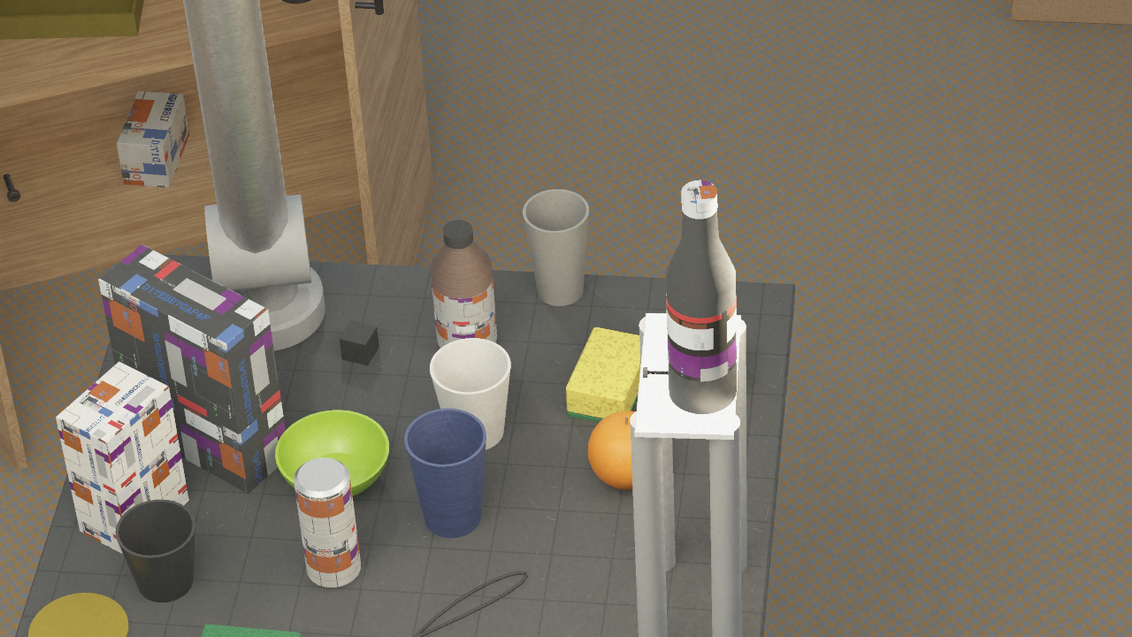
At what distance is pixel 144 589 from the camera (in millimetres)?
3062

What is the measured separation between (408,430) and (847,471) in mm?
1219

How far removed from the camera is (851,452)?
4193 millimetres

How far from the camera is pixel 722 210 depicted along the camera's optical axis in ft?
14.962

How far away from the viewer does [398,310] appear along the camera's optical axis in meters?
3.364

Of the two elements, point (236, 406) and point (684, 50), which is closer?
point (236, 406)

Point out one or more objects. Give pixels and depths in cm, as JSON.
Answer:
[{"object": "sponge", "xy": [605, 376], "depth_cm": 321.9}, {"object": "cube", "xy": [359, 342], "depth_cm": 328.6}]

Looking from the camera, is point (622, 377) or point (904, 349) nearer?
point (622, 377)

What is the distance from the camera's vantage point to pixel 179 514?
3066 mm

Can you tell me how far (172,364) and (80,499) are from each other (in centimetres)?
16.0

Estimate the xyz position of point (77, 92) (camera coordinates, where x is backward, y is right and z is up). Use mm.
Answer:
(-4675, -720, 333)

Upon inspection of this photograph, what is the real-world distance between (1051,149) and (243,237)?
174.3cm

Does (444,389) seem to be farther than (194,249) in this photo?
No

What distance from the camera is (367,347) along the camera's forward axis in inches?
129.53

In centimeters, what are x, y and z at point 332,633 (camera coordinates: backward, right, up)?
(-303.3, -22.4, -30.1)

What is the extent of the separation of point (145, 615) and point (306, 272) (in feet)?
1.375

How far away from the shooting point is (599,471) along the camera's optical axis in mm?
3128

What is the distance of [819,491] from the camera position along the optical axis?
4.143 metres
